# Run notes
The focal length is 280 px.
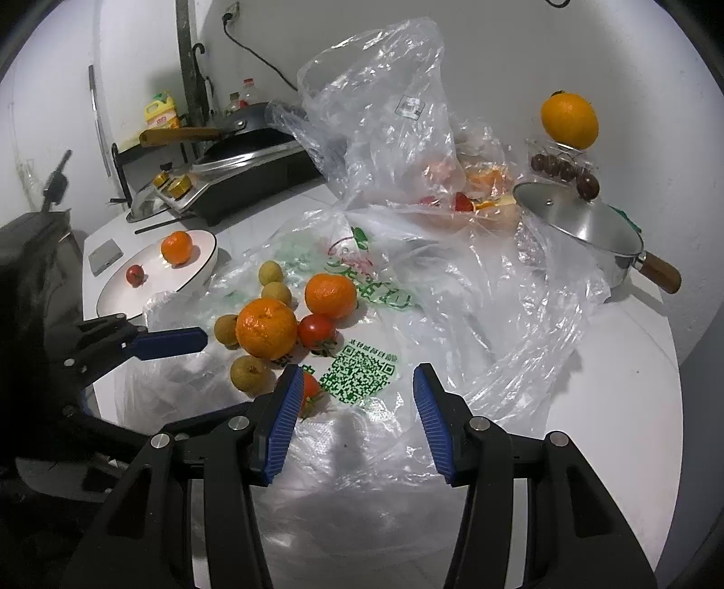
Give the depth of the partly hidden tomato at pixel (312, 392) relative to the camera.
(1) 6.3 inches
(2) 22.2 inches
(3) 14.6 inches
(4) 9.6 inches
(1) 6.3 inches
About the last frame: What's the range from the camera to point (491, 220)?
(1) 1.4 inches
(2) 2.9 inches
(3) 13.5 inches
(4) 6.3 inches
(4) 6.3 inches
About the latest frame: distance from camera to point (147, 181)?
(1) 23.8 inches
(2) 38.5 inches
(2) 38.5 inches
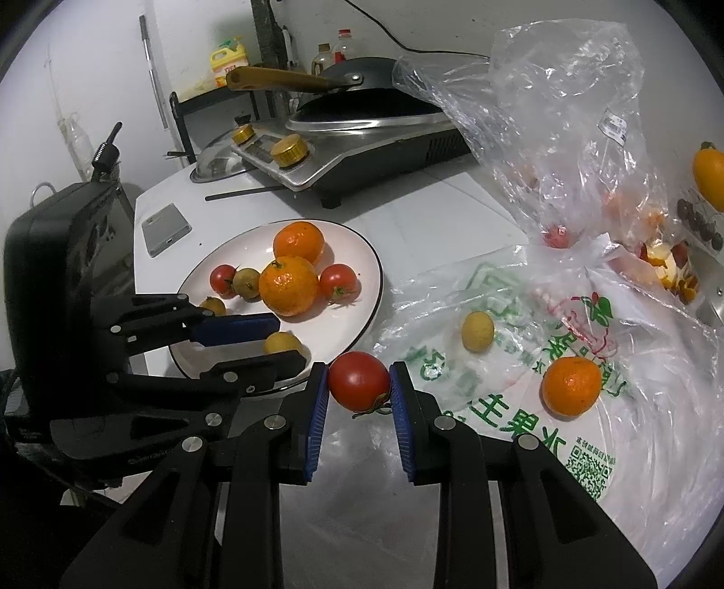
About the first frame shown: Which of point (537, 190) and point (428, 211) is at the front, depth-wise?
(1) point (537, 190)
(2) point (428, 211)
(2) point (428, 211)
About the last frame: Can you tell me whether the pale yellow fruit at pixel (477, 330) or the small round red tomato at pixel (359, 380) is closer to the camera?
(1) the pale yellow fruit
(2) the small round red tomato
(2) the small round red tomato
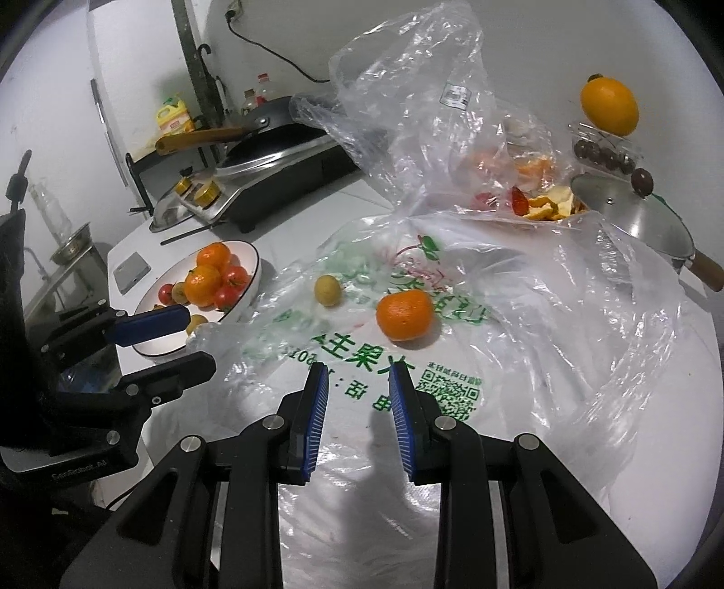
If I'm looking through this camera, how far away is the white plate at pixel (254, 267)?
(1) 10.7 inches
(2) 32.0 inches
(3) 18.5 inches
(1) 10.7 inches
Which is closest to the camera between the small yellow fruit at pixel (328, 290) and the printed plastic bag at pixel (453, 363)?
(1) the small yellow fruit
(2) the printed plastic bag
(2) the printed plastic bag
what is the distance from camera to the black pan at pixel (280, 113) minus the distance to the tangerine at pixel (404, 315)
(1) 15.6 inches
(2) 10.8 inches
(2) 10.8 inches
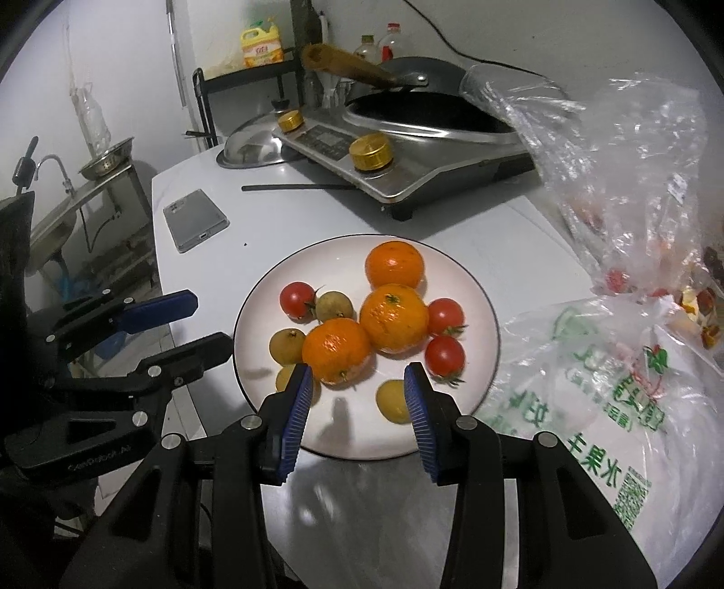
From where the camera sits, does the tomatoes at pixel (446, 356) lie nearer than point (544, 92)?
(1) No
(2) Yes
(2) Yes
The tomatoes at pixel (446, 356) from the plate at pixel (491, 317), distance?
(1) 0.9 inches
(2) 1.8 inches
(2) 1.8 inches
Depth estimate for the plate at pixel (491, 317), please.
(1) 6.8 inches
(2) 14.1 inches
(1) 6.8 inches
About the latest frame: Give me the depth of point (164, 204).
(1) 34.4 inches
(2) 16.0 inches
(2) 16.0 inches
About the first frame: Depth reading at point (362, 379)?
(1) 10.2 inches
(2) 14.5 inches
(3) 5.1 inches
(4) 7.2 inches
(4) 7.2 inches
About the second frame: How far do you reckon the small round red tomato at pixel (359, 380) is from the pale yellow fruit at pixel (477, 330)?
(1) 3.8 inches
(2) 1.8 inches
(1) 3.8 inches
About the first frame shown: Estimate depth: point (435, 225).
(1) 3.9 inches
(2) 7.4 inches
(2) 7.4 inches
